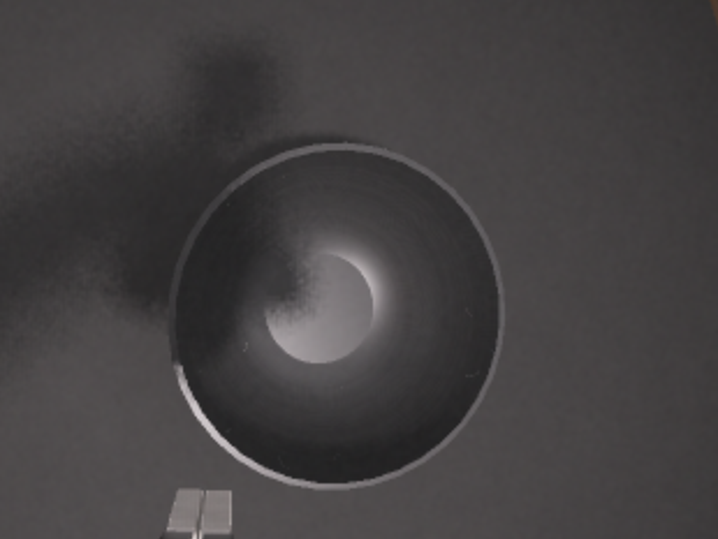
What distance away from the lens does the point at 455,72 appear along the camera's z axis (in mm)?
295

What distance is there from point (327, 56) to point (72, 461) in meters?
0.271

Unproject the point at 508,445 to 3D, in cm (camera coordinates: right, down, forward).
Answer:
(10.1, 10.8, 31.1)

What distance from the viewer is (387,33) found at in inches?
11.17

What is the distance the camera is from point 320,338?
10.67 inches

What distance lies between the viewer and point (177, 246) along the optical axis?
25.3 cm

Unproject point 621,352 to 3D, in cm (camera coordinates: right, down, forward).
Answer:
(19.2, 5.0, 33.6)

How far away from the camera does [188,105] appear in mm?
254

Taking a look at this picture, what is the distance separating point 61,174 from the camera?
235 mm

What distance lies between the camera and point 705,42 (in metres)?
0.367

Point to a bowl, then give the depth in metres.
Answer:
(336, 315), 0.273 metres

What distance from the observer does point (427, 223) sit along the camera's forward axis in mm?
251
